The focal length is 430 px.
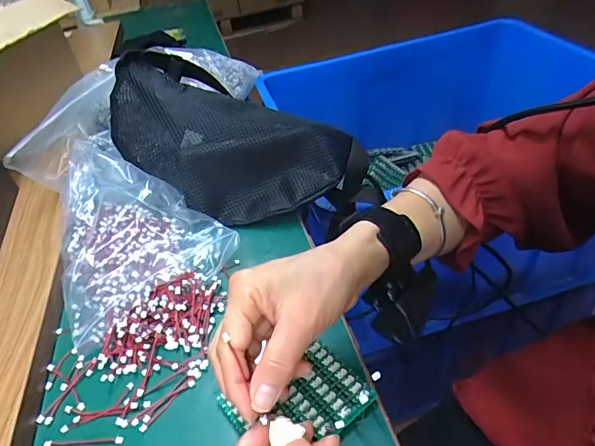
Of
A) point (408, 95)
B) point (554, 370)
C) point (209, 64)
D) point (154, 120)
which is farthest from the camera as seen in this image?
point (408, 95)

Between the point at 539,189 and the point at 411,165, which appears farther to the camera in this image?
the point at 411,165

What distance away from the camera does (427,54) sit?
1000mm

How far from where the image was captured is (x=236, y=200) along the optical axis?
1.539 feet

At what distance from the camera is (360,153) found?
18.81 inches

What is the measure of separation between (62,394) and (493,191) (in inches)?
14.80

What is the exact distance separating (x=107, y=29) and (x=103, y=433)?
1016mm

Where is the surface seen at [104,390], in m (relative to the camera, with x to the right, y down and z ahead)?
(-0.152, 0.132, 0.341)

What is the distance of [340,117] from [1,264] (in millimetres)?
958

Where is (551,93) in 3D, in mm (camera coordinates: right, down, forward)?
(834, -425, 1422)

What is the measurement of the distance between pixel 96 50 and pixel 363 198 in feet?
3.01

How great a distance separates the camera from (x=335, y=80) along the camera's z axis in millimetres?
1010

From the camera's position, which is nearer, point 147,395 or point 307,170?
point 147,395

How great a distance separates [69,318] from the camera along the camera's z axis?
39.3cm

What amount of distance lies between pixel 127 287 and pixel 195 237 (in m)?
0.08

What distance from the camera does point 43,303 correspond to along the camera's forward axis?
0.39 m

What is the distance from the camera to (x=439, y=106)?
51.23 inches

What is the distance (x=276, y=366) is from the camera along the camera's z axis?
249mm

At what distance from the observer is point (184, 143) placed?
18.91 inches

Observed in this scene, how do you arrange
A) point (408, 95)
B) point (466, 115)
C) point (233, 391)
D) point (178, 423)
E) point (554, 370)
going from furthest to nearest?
point (466, 115) → point (408, 95) → point (554, 370) → point (178, 423) → point (233, 391)

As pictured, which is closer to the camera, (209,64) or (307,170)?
(307,170)

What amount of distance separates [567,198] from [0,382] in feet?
1.47

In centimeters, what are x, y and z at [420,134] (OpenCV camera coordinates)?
(40.6, -29.0, 143.0)
